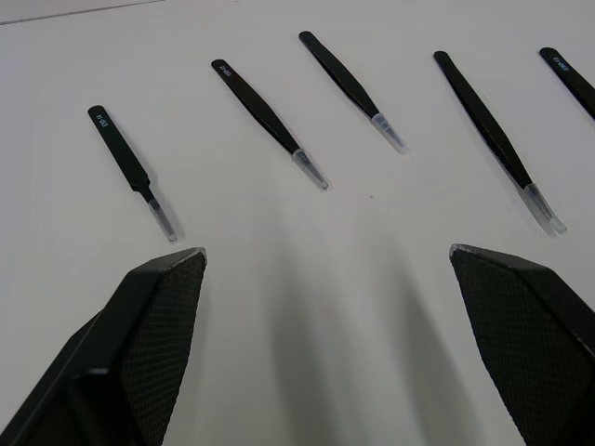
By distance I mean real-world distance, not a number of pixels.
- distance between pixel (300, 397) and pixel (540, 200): 12.8 cm
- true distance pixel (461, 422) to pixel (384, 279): 5.0 cm
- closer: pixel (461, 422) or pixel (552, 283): pixel (552, 283)
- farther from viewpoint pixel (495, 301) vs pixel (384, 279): pixel (384, 279)
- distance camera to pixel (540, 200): 15.4 cm
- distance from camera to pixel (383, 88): 19.5 cm
